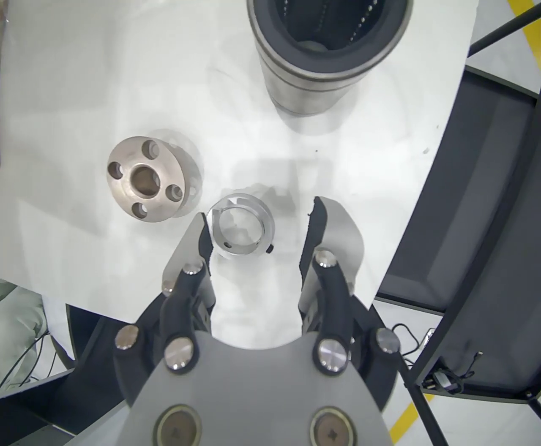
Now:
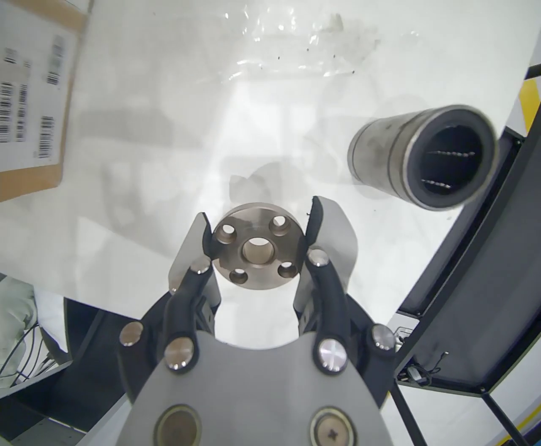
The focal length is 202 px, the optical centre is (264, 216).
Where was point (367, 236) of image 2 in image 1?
[316, 190]
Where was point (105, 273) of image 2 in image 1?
[48, 260]
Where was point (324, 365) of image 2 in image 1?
on the gripper
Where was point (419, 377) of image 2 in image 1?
[448, 384]
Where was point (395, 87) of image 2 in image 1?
out of view
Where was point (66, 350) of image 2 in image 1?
[73, 357]
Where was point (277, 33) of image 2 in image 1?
out of view
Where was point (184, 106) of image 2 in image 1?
[84, 62]
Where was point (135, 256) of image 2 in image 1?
[68, 238]
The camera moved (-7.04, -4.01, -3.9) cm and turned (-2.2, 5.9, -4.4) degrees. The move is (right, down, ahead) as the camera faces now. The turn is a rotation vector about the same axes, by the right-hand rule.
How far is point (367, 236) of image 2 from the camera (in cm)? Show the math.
Same point in image 1: (316, 190)
Lens distortion: small
Without the rotation = (316, 190) rotated by (2.2, -5.9, 4.4) degrees = (297, 186)
Shift in x = 297 - 367 = -70 px
Pixels from centre = 297 - 264 = 33 px
Depth = (focal length * move right - pixels from centre * move ahead) / shift = (202 * (-7.04) - 33 * (-3.9)) / (-70) = (-1422.08 - (-128.7)) / (-70) = -1293.38 / (-70) = 18.5 cm
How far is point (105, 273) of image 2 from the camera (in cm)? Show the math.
Same point in image 1: (48, 260)
Lens distortion: too large to triangulate
Estimated depth: about 20.4 cm
